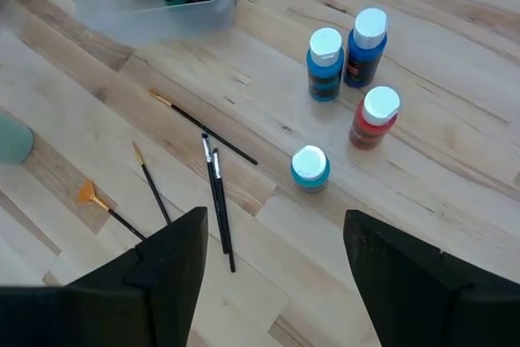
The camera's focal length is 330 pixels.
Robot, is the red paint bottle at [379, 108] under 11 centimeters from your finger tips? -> Nope.
